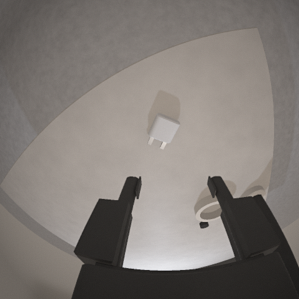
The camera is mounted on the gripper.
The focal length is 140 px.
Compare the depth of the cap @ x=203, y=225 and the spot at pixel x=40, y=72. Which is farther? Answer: Farther: the spot at pixel x=40, y=72
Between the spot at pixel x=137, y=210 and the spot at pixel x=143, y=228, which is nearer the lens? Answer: Looks like the spot at pixel x=137, y=210.
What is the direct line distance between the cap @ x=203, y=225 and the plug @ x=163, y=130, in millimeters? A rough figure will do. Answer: That's roughly 340 millimeters.
